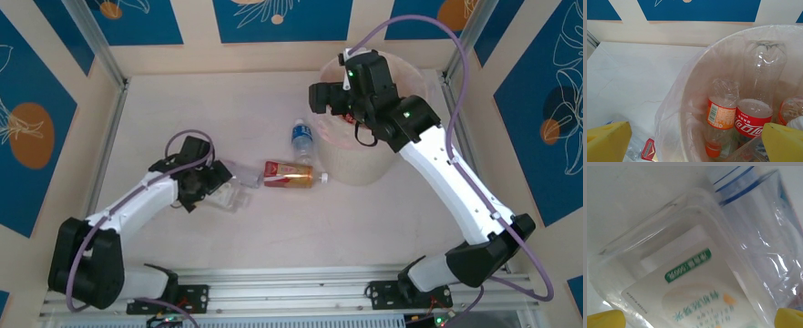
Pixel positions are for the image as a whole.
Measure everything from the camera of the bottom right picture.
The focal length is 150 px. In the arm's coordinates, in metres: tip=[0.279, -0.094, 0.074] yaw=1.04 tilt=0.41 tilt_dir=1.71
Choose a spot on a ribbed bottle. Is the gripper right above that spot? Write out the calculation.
Ribbed bottle: pixel (766, 244)
Spot straight below the gripper: (679, 285)
Gap right in the picture ≈ 0.094 m
Gap up in the picture ≈ 0.035 m
Picture right, in the arm's axes = (cos(yaw), sin(yaw)) = (cos(1.04), sin(1.04)) = (0.506, 0.862)
Picture up, in the arm's axes = (-sin(yaw), cos(yaw)) = (-0.862, 0.506)
Move = gap right · picture right + gap up · picture up = 0.094 · (0.506, 0.862) + 0.035 · (-0.862, 0.506) = (0.017, 0.099) m
New position = tip + move = (0.279, -0.094) + (0.017, 0.099) = (0.296, 0.005) m
Distance to move = √(0.017² + 0.099²) = 0.100 m
Lined up (within 0.02 m)? 0.100 ≥ 0.02, so no
